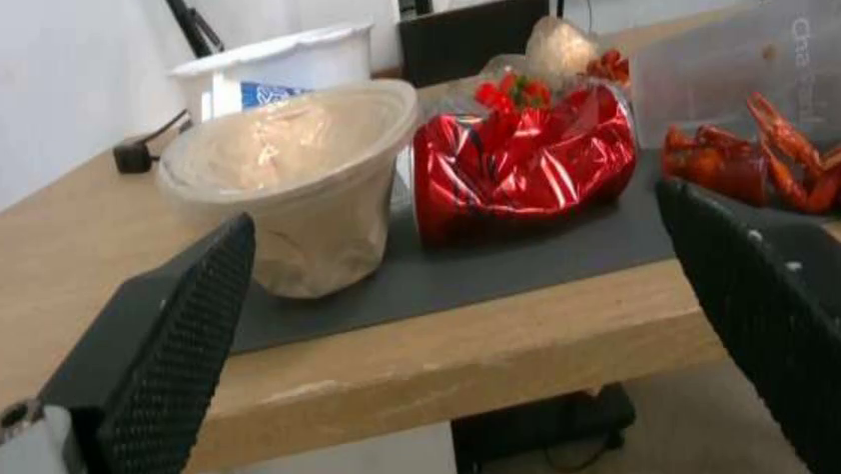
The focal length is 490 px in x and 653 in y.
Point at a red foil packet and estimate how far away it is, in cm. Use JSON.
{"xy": [502, 172], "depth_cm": 28.0}
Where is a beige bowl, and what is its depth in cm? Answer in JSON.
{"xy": [280, 155], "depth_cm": 34.9}
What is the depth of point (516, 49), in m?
0.728
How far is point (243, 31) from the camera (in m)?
0.796
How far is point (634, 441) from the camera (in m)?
1.119
